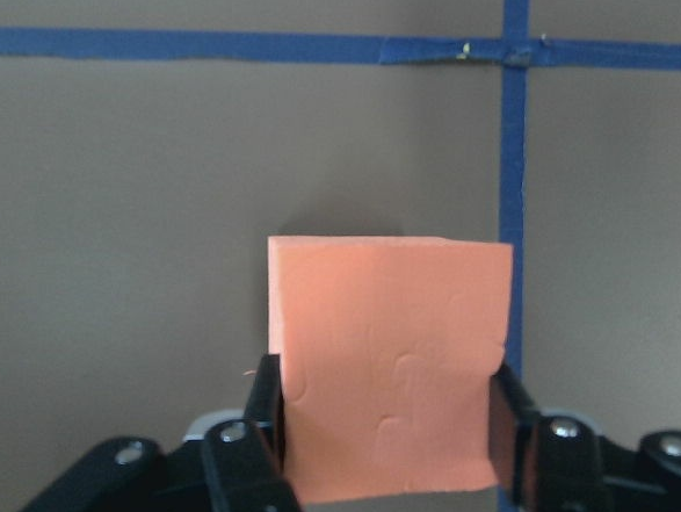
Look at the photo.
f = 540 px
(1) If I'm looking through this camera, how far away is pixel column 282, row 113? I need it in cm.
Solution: approximately 19.1 centimeters
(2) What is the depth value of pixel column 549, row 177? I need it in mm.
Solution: approximately 206 millimeters
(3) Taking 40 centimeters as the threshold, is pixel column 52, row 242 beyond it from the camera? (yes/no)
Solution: no
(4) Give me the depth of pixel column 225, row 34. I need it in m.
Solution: approximately 0.186 meters
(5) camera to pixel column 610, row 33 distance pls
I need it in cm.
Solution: approximately 20.4 centimeters
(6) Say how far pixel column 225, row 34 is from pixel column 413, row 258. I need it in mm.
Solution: approximately 109 millimeters
